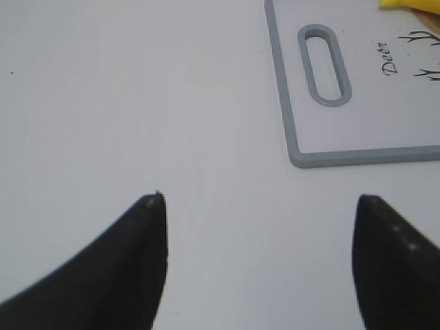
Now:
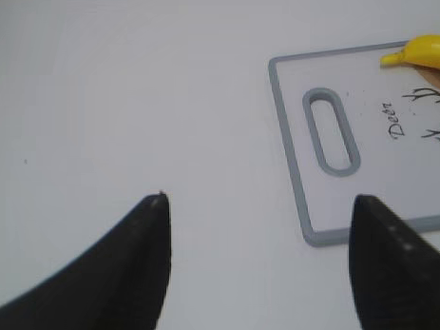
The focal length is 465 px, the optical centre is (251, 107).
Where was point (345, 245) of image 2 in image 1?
[331, 169]
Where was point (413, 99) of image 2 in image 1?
[409, 41]
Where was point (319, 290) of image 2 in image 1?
[303, 207]
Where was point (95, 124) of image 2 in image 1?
[85, 43]
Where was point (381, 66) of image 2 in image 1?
[379, 7]
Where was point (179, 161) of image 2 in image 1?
[169, 83]
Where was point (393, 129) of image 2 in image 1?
[387, 67]
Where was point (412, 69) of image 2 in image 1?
[410, 13]
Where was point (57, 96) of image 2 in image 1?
[47, 14]
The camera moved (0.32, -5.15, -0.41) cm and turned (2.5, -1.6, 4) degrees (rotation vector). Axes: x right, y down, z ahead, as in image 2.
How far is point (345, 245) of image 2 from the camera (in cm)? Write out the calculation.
Match in image 1: (331, 169)
Lens distortion: small
Without the rotation = (331, 169) rotated by (-2.5, 1.6, -4) degrees = (350, 184)
Shift in y = 184 − 245 = -61 px
Pixels from centre = 184 − 107 = 77 px
Depth = (focal length × move down − pixels from centre × move ahead) ÷ shift = (465 × (-5.15) − 77 × (-0.41)) ÷ (-61) = (-2394.75 − (-31.57)) ÷ (-61) = -2363.18 ÷ (-61) = 38.7 cm
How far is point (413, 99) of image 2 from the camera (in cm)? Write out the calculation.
Match in image 1: (409, 41)
Lens distortion: small
Without the rotation = (409, 41) rotated by (-2.5, 1.6, -4) degrees = (418, 50)
Shift in y = 50 − 99 = -49 px
Pixels from centre = 50 − 107 = -57 px
Depth = (focal length × move down − pixels from centre × move ahead) ÷ shift = (465 × (-5.15) − (-57) × (-0.41)) ÷ (-49) = (-2394.75 − 23.37) ÷ (-49) = -2418.12 ÷ (-49) = 49.3 cm
